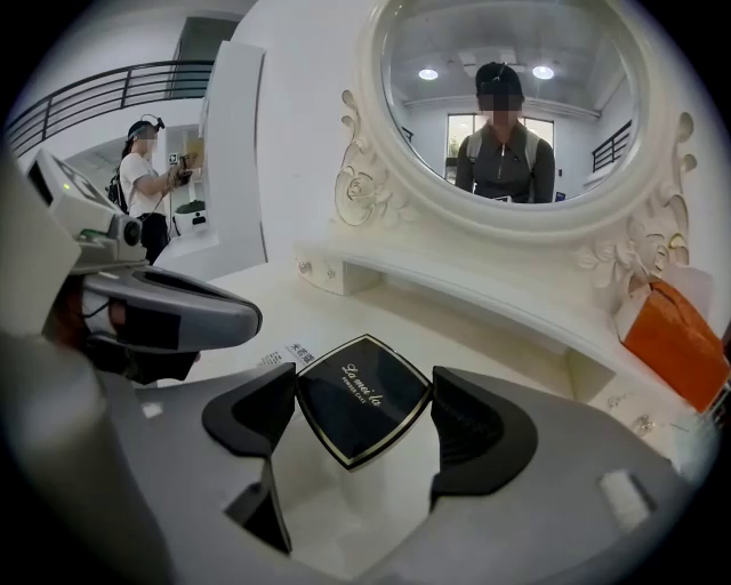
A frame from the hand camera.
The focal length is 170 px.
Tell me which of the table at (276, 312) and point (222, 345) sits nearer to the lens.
point (222, 345)
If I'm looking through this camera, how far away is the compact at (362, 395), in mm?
99
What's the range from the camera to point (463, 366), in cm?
18.1
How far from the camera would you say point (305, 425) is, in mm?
121
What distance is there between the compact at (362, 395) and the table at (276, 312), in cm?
21.4
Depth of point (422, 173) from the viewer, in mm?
232
